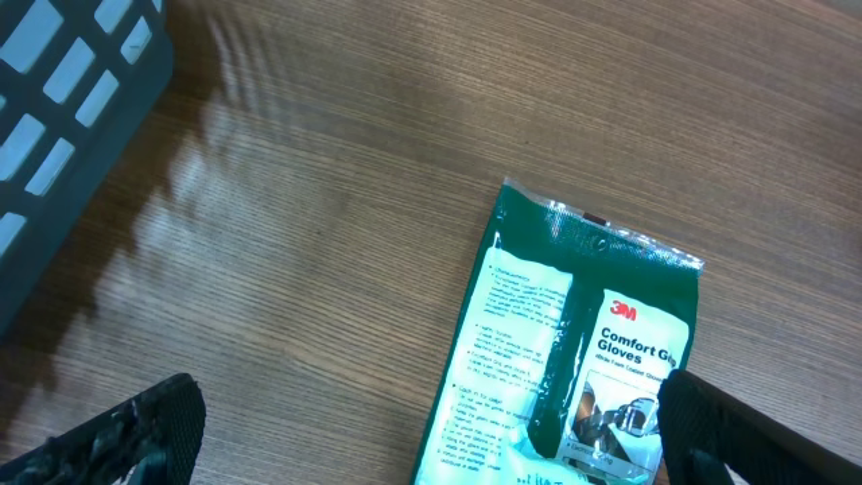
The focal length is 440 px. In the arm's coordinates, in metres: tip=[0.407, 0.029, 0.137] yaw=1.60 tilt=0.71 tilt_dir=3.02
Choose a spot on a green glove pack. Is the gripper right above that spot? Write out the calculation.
Green glove pack: at (575, 330)
Where the gripper would land: (395, 369)
Offset right in the image ≈ 0.097 m
Offset up in the image ≈ 0.021 m
Image right, in the arm's axes = (cos(yaw), sin(yaw)) = (cos(1.60), sin(1.60)) = (-0.029, 1.000)
Image up, in the arm's axes = (-sin(yaw), cos(yaw)) = (-1.000, -0.029)
Move = offset right · image right + offset up · image up = 0.097 · (-0.029, 1.000) + 0.021 · (-1.000, -0.029) = (-0.024, 0.096) m
Target = tip + move = (0.407, 0.029) + (-0.024, 0.096) = (0.383, 0.125) m
Distance to move = √((-0.024)² + 0.096²) = 0.099 m
Lined up (within 0.02 m)? 0.099 ≥ 0.02, so no
